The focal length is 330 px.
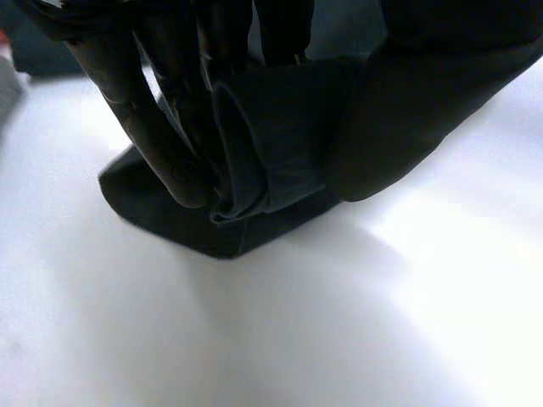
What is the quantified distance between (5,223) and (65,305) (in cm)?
9.3

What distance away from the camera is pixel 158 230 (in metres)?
0.19

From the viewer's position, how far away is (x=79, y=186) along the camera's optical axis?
0.24 meters

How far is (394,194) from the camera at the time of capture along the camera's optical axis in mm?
192

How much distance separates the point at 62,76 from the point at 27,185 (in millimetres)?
131

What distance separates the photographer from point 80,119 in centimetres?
27.8

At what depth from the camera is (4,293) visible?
19.2 centimetres

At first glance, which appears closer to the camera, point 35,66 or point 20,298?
point 20,298

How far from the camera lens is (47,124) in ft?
0.92

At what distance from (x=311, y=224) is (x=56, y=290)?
15.0 cm

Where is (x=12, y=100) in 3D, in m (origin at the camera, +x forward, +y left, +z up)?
(0.297, 0.234, 0.096)

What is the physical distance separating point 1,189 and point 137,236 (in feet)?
0.44

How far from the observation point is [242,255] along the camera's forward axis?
17.9cm

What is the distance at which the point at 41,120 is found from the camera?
11.21 inches

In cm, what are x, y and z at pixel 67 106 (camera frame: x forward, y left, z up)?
(29.1, 18.1, 8.8)

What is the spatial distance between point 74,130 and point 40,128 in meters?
0.03

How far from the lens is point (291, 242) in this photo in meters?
0.18

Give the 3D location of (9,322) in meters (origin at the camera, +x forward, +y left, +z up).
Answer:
(0.181, 0.144, -0.064)

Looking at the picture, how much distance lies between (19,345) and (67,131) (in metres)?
0.17
